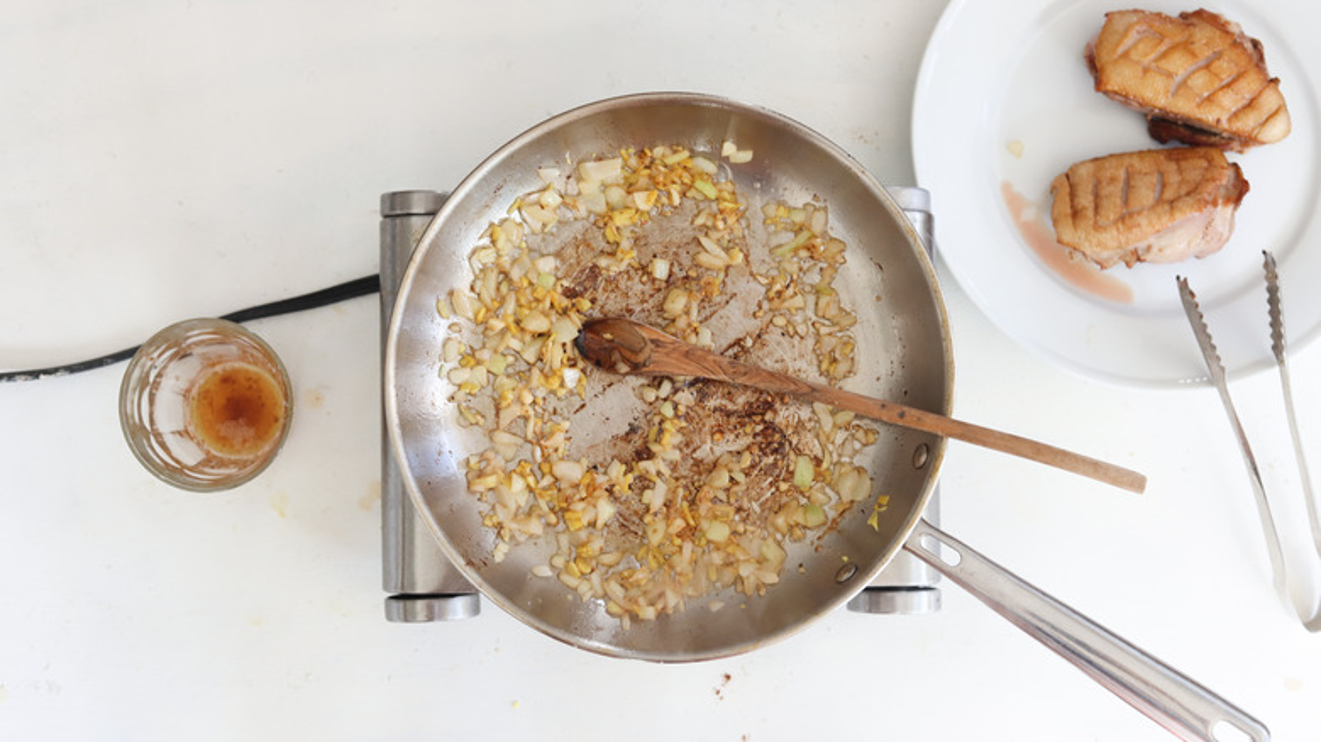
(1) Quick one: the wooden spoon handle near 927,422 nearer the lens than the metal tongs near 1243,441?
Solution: yes
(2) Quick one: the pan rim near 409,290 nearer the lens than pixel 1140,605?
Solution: yes
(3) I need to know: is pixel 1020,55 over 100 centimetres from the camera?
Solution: no
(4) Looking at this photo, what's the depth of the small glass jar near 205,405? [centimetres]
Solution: 65.3 centimetres
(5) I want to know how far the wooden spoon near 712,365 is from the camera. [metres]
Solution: 0.596 metres
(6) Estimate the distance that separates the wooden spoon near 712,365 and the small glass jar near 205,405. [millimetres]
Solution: 270 millimetres
